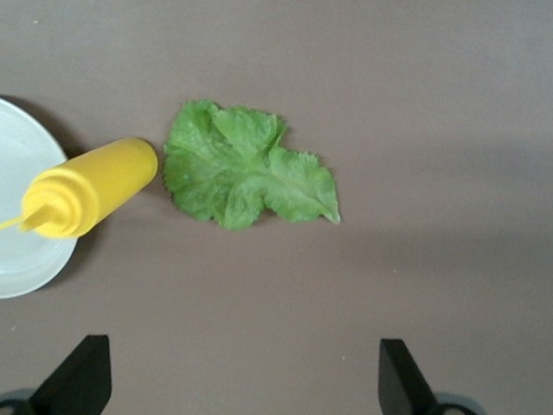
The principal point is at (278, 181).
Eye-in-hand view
What is the camera-relative position of the yellow bottle, in cm, with the axes x forward, y right, z down? (29.3, -12.0, 0.4)
Using camera axes x forward, y right, z down, what displacement in cm would take the gripper's fingertips to the lettuce leaf? (24.8, -1.8, -7.2)
